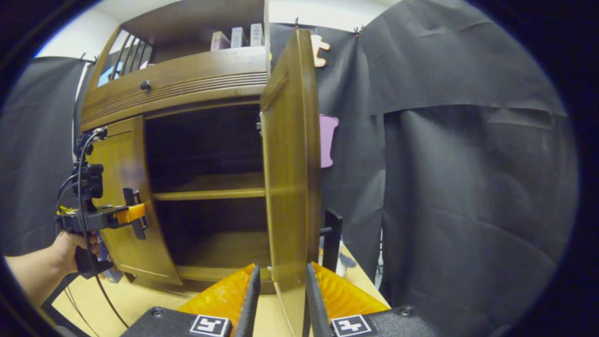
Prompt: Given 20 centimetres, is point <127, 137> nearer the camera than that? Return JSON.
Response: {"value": false}

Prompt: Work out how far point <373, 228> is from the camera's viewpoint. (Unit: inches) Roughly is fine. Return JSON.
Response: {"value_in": 45}

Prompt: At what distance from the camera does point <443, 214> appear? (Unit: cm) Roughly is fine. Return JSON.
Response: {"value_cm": 59}

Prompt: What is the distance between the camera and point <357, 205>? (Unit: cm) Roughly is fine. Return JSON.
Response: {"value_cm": 116}

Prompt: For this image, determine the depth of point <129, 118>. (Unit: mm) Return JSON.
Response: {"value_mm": 348}

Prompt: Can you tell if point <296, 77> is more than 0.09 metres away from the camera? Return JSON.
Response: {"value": true}

